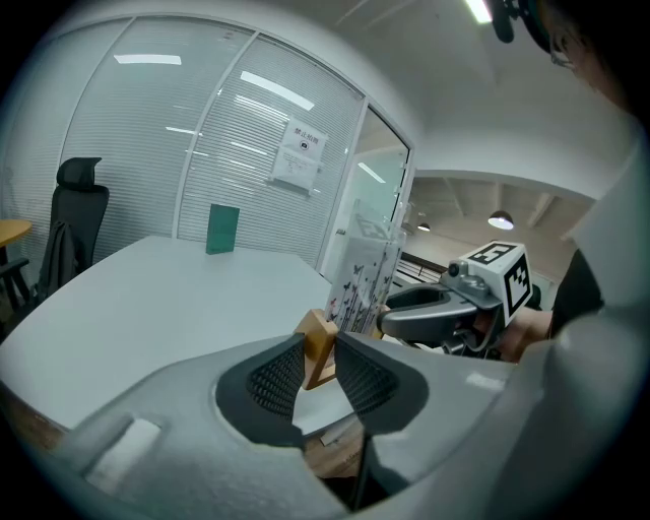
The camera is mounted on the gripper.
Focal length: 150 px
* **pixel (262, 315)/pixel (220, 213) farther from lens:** pixel (220, 213)
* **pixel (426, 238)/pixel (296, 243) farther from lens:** pixel (426, 238)
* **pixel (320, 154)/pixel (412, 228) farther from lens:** pixel (412, 228)
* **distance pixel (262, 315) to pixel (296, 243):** 835 mm
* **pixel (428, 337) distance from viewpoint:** 124 mm
